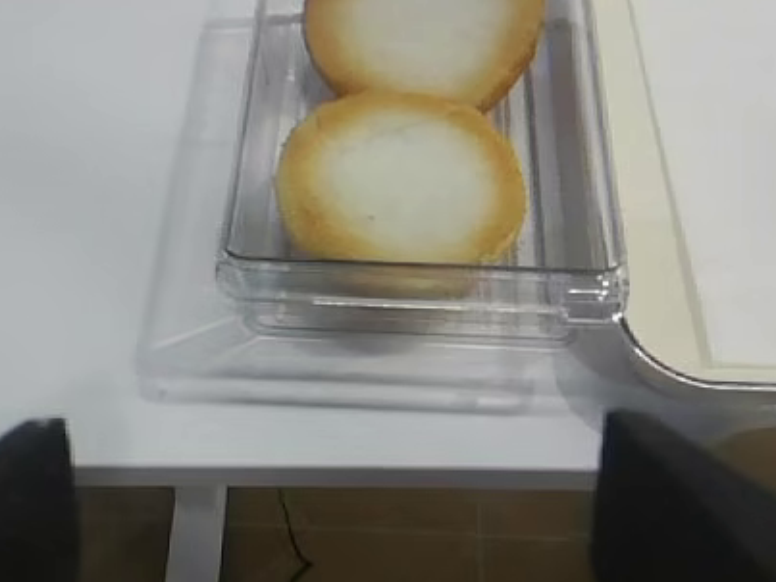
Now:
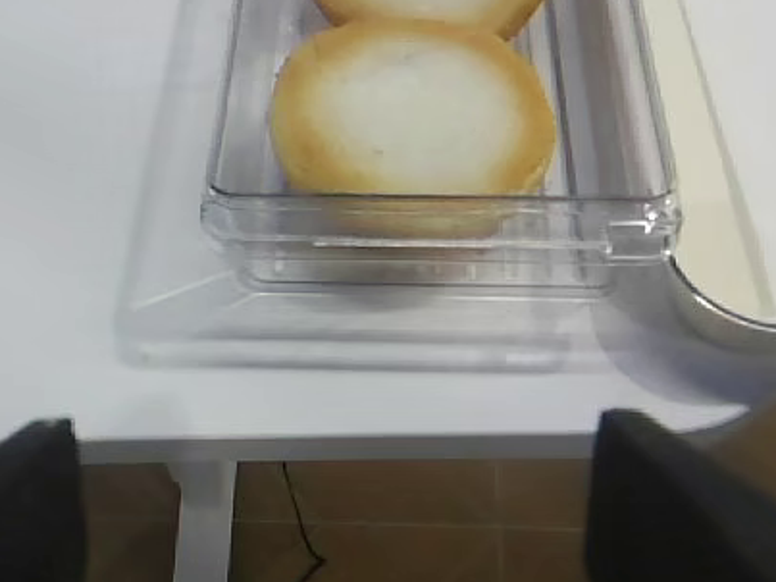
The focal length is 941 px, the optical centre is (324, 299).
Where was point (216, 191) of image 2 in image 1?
[230, 255]
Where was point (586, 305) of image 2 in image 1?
[549, 354]
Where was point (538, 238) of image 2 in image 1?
[508, 301]
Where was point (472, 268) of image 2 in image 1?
[450, 322]
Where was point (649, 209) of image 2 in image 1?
[602, 279]
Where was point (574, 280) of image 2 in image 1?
[539, 332]
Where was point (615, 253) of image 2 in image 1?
[572, 317]
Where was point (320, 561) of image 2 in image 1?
[308, 565]
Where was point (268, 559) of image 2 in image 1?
[258, 562]
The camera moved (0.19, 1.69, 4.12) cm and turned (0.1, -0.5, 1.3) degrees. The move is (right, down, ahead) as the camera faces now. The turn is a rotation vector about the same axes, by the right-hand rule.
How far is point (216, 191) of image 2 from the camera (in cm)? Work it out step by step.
In image 1: (230, 255)
Lens distortion: small
With the camera's turn undone = (230, 255) rotated by (-0.1, 0.5, -1.3) degrees = (237, 259)
Disparity in y = 259 - 191 = 68 px
Pixels from centre = 259 - 299 = -40 px
Depth = (focal length * move down - pixels from centre * move ahead) / disparity = (941 * 1.69 - (-40) * 4.12) / 68 = (1590.29 - (-164.8)) / 68 = 1755.09 / 68 = 25.8 cm
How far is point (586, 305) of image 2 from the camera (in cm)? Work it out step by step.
In image 1: (549, 354)
Lens distortion: small
With the camera's turn undone = (549, 354) rotated by (-0.1, 0.5, -1.3) degrees = (559, 351)
Disparity in y = 351 - 305 = 46 px
Pixels from centre = 351 - 299 = 52 px
Depth = (focal length * move down - pixels from centre * move ahead) / disparity = (941 * 1.69 - 52 * 4.12) / 46 = (1590.29 - 214.24) / 46 = 1376.05 / 46 = 29.9 cm
